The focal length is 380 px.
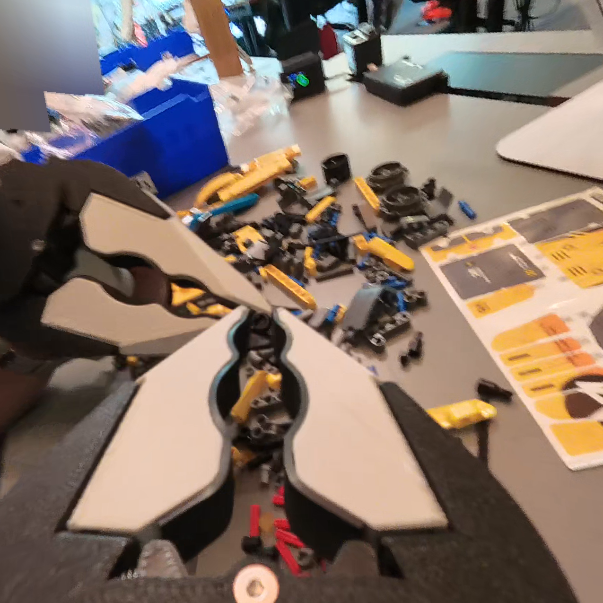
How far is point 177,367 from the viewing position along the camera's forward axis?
0.319 feet

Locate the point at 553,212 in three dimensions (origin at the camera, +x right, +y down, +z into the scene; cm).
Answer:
(17.8, -6.0, 30.4)

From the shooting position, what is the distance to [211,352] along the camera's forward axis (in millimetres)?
104

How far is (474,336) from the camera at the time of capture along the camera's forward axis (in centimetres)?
23.7

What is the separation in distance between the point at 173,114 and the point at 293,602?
22.00 inches

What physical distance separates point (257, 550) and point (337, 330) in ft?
0.482

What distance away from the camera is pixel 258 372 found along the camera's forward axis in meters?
0.246

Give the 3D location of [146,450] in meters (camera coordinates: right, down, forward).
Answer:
(-0.032, 0.031, 0.071)

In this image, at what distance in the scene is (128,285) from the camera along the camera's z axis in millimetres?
204

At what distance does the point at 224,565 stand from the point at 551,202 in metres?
0.329

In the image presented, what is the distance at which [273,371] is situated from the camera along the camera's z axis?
25.0cm

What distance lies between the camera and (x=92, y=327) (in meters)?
0.156

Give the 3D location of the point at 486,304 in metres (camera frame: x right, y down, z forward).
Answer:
(0.114, 0.005, 0.253)

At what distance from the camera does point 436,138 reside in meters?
0.449

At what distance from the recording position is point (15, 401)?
0.281m

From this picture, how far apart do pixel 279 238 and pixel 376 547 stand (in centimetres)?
30.1

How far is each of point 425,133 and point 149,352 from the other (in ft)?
1.383

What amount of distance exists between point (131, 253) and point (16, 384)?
0.210 m
